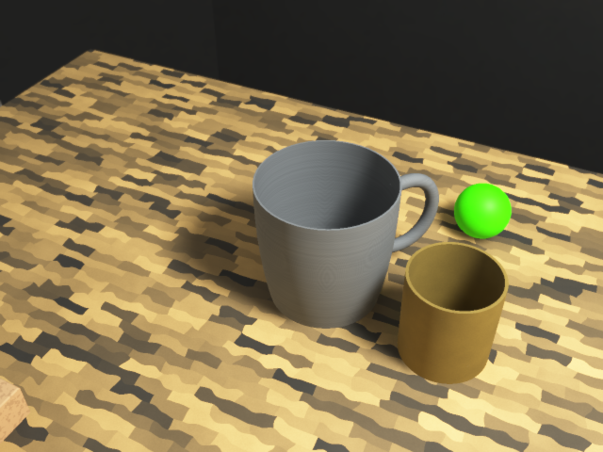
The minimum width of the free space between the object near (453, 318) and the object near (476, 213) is 76 mm.
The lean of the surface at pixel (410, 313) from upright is 1 degree.
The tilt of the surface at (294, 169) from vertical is 1 degree.
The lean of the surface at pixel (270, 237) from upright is 1 degree.
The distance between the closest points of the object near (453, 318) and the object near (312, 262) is 18 mm.
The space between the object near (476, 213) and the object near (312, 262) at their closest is 36 mm.
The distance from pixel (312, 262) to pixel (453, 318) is 94 mm.
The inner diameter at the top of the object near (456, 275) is 59 mm.
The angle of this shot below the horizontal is 41 degrees.
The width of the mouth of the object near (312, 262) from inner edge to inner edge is 96 mm.
